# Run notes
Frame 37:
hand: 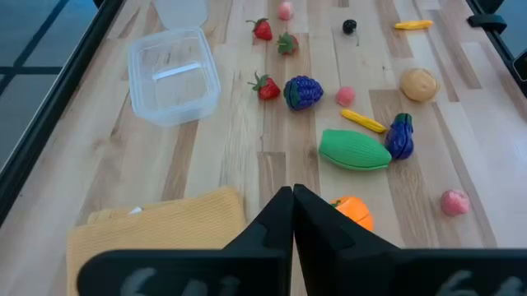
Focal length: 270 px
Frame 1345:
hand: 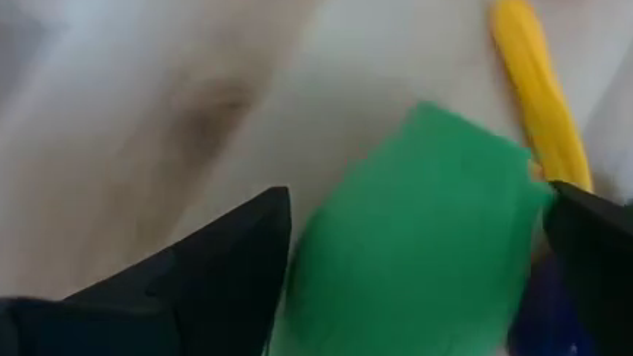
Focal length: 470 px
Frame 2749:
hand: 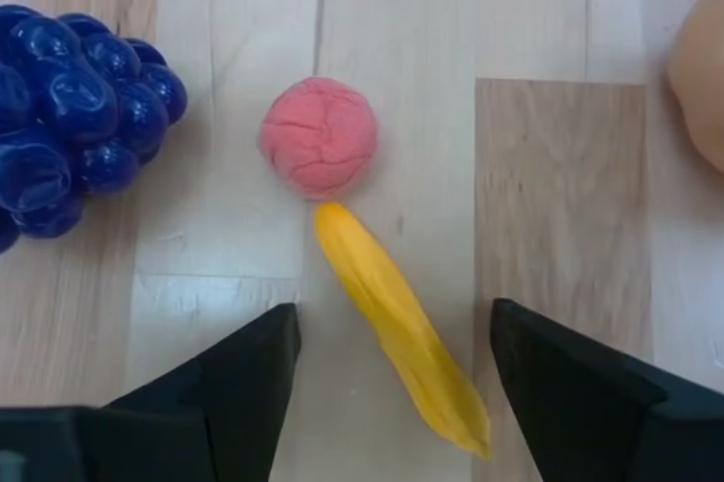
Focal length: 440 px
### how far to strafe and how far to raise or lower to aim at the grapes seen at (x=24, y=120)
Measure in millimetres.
Left 62 millimeters, up 51 millimeters.

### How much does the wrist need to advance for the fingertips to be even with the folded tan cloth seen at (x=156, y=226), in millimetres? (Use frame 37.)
148 millimeters.

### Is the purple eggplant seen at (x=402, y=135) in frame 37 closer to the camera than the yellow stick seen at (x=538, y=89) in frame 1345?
No.

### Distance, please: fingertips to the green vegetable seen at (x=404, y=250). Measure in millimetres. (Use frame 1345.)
19 millimeters.

